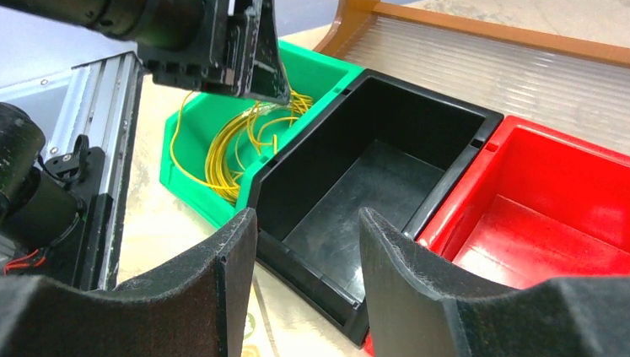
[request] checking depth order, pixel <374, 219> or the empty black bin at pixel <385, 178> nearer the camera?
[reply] Pixel <374, 219>.
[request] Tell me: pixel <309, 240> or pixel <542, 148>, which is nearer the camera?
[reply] Pixel <542, 148>.
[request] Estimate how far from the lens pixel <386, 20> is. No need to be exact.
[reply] About 19 inches.
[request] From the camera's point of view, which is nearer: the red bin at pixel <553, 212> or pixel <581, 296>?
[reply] Pixel <581, 296>.
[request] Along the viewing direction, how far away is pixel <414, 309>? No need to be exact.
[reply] About 3 inches.
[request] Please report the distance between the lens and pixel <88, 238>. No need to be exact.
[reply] About 14 inches.
